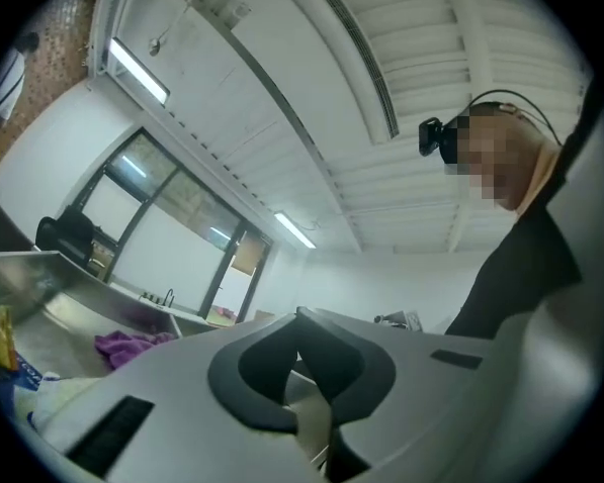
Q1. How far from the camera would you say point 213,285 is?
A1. Seen from the camera, point 213,285 lies at a depth of 235.0 cm.

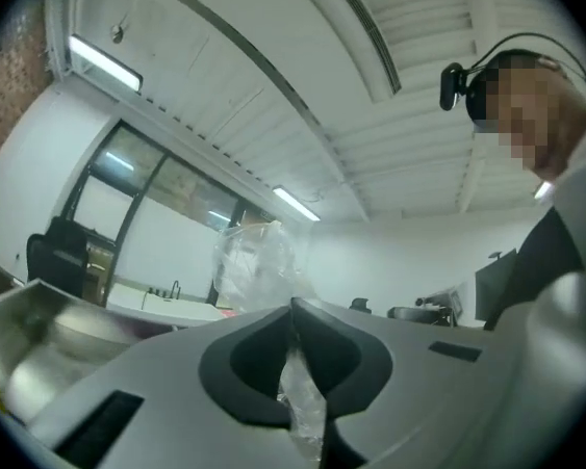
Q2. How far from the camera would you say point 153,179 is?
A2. Seen from the camera, point 153,179 lies at a depth of 169.6 cm.

